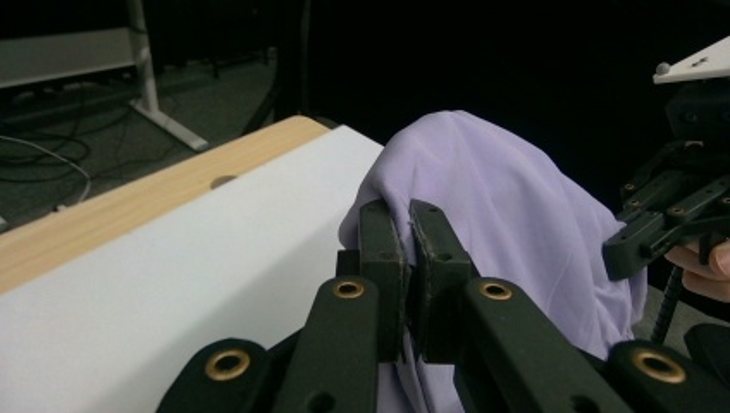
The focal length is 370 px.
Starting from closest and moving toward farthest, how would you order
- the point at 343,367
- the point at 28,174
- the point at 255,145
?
the point at 343,367, the point at 255,145, the point at 28,174

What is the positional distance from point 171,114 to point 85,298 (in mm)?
1687

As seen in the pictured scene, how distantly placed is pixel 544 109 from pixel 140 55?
1.576 metres

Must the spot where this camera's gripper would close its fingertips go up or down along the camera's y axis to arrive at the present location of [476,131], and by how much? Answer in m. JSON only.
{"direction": "up", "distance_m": 0.041}

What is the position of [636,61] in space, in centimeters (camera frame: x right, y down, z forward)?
(68.0, -36.1, 92.3)

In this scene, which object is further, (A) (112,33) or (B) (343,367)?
(A) (112,33)

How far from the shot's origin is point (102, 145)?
1.514 meters

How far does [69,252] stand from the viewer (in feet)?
1.294

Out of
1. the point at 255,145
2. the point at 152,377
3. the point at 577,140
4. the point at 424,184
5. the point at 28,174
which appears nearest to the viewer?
the point at 424,184

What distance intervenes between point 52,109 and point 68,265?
171.0cm

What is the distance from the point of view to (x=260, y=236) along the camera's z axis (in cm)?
44.1

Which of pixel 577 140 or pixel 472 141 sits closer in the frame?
pixel 472 141

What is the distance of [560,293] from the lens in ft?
0.558

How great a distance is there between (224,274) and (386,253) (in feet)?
1.142

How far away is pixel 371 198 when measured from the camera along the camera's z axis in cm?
12.3

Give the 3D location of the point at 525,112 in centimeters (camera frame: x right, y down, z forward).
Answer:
(48.4, -27.7, 110.7)

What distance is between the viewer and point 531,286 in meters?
0.164

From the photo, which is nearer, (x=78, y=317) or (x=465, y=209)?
(x=465, y=209)

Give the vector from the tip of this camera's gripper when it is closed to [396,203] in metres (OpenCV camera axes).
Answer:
(-0.001, -0.007, -0.006)

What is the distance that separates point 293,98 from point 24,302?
1366 millimetres

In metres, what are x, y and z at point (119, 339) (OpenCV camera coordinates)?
(-0.209, 0.115, 0.317)

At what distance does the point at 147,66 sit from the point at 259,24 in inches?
41.16

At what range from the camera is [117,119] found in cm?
166.0

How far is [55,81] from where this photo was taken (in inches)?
66.58

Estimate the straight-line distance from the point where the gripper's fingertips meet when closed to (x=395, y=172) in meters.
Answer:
0.020

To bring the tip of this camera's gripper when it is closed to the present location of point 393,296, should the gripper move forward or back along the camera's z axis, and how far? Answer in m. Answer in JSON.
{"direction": "back", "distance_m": 0.032}

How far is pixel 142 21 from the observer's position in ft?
4.865
